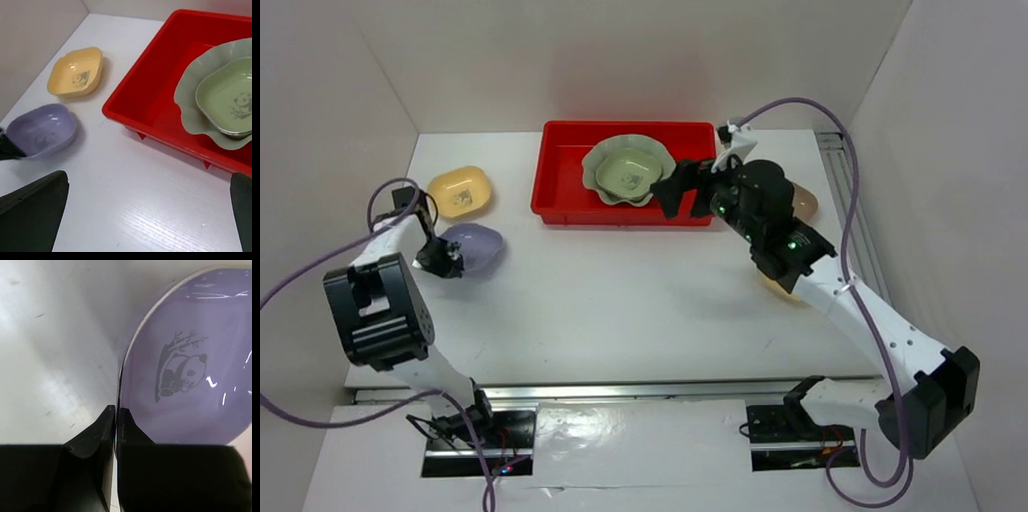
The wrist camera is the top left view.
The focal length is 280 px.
* **the small green plate at (245, 97) side-to-side offset (m):** right 0.160
* **the small green plate at (245, 97) camera range (m):** 0.512
